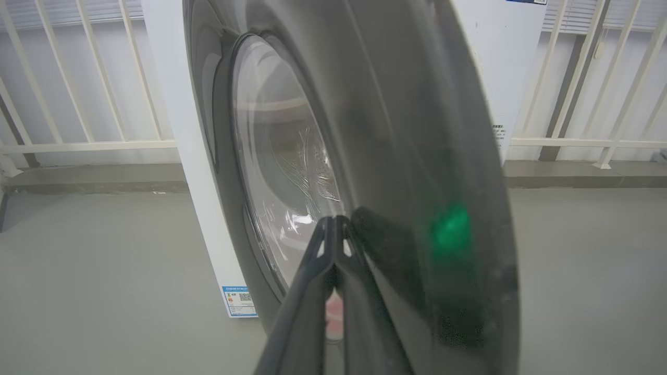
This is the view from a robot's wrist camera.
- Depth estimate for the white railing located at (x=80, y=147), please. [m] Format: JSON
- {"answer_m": 1.279}
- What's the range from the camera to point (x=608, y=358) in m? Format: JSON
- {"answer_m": 0.581}
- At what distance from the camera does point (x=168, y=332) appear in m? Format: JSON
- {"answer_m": 0.655}
